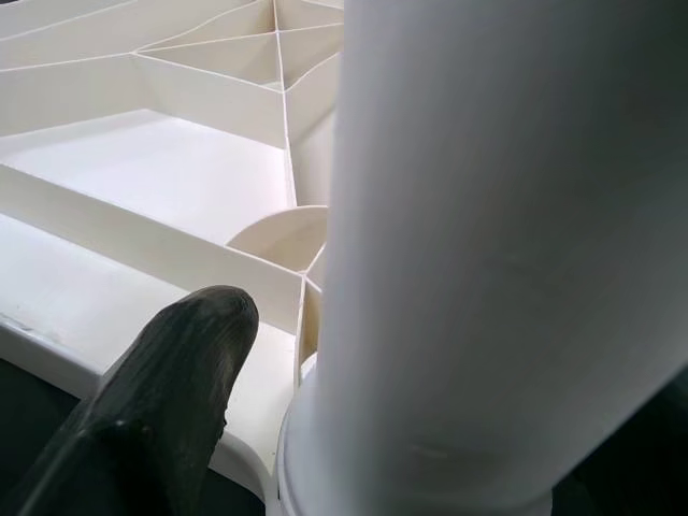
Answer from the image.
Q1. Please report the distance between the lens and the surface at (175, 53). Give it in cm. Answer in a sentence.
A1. In camera coordinates, the surface at (175, 53) has a depth of 26 cm.

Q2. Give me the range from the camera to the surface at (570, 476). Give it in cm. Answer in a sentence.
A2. Measured from the camera, the surface at (570, 476) is 6 cm away.

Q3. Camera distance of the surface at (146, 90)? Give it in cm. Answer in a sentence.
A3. The surface at (146, 90) has a depth from the camera of 25 cm.

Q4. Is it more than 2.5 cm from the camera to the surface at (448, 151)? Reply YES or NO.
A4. YES

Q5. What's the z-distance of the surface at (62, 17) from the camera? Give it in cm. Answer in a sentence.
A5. Seen from the camera, the surface at (62, 17) lies at a depth of 28 cm.

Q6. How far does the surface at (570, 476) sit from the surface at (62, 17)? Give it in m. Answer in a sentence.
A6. The surface at (62, 17) and the surface at (570, 476) sit about 0.36 m from each other.

